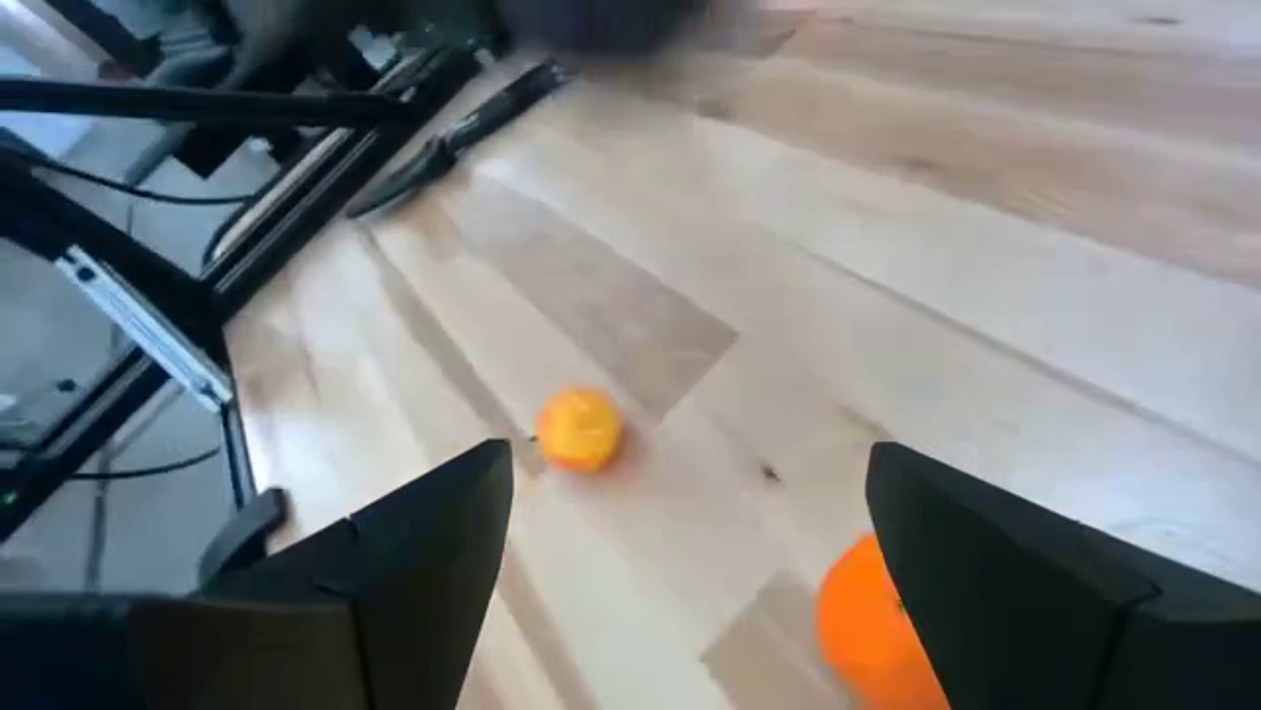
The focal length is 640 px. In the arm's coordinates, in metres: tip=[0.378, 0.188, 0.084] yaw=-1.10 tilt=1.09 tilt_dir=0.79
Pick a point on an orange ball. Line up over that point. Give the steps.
Orange ball: pixel (580, 421)
Spot straight below the gripper: (827, 586)
Error right in the picture ~ -0.078 m
Error up in the picture ~ 0.072 m
Picture right, in the arm's axes = (cos(yaw), sin(yaw)) = (cos(-1.10), sin(-1.10)) = (0.454, -0.891)
Picture up, in the arm's axes = (-sin(yaw), cos(yaw)) = (0.891, 0.454)
Move = error right * picture right + error up * picture up = -0.078 * (0.454, -0.891) + 0.072 * (0.891, 0.454) = (0.029, 0.102) m
Goal = tip + move = (0.378, 0.188) + (0.029, 0.102) = (0.407, 0.290) m
Distance to move = sqrt(0.029**2 + 0.102**2) = 0.106 m
Already lined up (within 0.02 m)? 0.106 >= 0.02, so no
